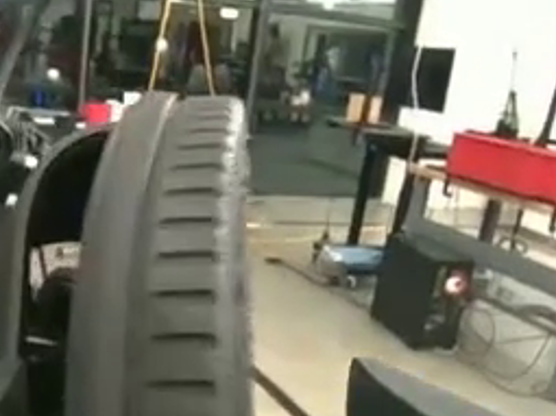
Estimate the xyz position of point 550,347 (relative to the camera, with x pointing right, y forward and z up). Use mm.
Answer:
(1253, 3589, -663)

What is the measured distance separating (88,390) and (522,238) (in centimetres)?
390.4

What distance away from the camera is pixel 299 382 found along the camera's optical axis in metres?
3.042

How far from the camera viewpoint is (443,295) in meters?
3.571

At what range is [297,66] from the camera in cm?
559.7

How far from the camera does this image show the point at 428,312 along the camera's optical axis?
3.556 metres

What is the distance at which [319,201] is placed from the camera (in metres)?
5.859

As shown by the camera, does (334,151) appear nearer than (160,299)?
No

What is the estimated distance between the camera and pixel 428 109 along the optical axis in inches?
175.01

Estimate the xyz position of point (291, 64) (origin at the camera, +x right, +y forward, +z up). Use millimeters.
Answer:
(71, 5577, 1075)

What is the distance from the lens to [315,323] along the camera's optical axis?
3717mm

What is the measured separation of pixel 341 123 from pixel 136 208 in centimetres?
462.7

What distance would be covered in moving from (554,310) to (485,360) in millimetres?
392

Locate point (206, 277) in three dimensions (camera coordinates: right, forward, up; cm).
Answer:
(-1.0, 9.4, -0.9)

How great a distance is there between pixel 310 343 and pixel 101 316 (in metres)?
3.456

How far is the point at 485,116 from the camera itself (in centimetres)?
472.5

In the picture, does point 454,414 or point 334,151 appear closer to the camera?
point 454,414

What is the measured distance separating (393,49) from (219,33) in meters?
1.407

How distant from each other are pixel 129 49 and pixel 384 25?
6.496 ft

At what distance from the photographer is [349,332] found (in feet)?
12.144
